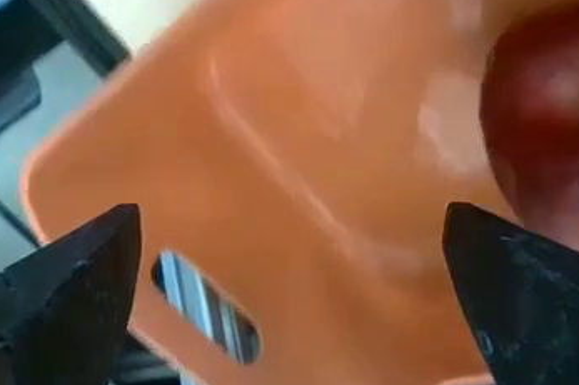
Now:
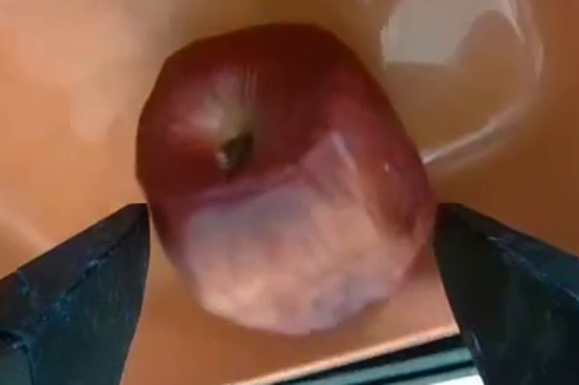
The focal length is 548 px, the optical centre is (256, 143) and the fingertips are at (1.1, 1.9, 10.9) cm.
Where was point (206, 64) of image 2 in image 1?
[556, 36]
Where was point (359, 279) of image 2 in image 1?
out of view
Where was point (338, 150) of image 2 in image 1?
out of view
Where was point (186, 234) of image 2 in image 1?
[566, 201]
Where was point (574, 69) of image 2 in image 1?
out of view
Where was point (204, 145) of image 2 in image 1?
[563, 119]
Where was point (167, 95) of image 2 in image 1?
[513, 72]
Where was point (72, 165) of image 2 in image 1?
[376, 165]
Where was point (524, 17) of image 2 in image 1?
out of view
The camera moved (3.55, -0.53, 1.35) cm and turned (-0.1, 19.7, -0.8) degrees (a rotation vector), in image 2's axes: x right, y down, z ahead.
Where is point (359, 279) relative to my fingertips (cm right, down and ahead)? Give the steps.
In image 1: out of view, so can't triangulate
Depth by eye ≈ 11.2 cm
Right of the camera = (x − centre x) × depth / focal length = (359 − 256) × 11.2 / 548 = 2.1 cm
Down from the camera = (y − centre y) × depth / focal length = (279 − 143) × 11.2 / 548 = 2.8 cm
Offset = (right, down, depth) − fingertips = (2.1, 2.8, 11.2) − (1.1, 1.9, 10.9) = (1.0, 0.9, 0.3) cm
Between the fingers? yes
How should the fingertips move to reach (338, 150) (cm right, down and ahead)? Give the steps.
In image 1: out of view, so can't triangulate
Depth by eye ≈ 10.3 cm
Right of the camera = (x − centre x) × depth / focal length = (338 − 256) × 10.3 / 548 = 1.5 cm
Down from the camera = (y − centre y) × depth / focal length = (150 − 143) × 10.3 / 548 = 0.1 cm
Offset = (right, down, depth) − fingertips = (1.5, 0.1, 10.3) − (1.1, 1.9, 10.9) = (0.4, -1.8, -0.6) cm
Between the fingers? no
